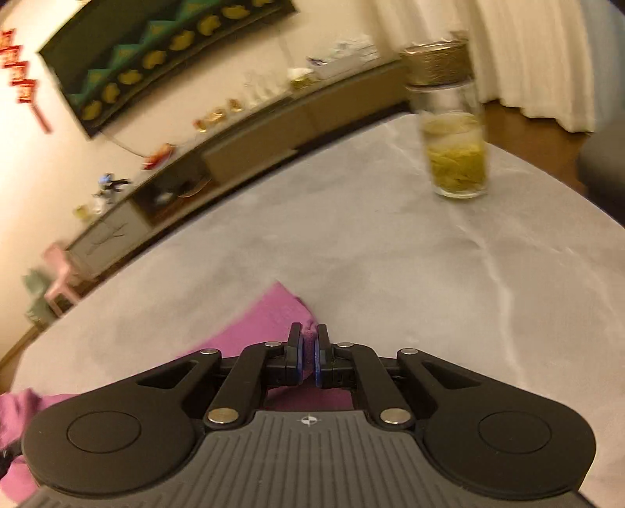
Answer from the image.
<question>Order pixel (79, 224) and pixel (111, 83) by distance to the camera: which is closest?</question>
<answer>Pixel (111, 83).</answer>
<question>Order pixel (181, 172) and pixel (368, 461) by distance to the camera: which is closest?</question>
<answer>Pixel (368, 461).</answer>
<question>what is distance of pixel (346, 99) to the camera</question>
<answer>129 cm.</answer>
<question>Please tell me the depth of pixel (224, 138) as seen from the camera.</question>
<answer>130 cm.</answer>
<question>Work out how far pixel (281, 36) is from the camera's viewpoint.</question>
<answer>121 cm.</answer>
<question>If you measured straight from pixel (346, 99) to pixel (181, 172) with a ruler, what would you get?</question>
<answer>95 cm.</answer>
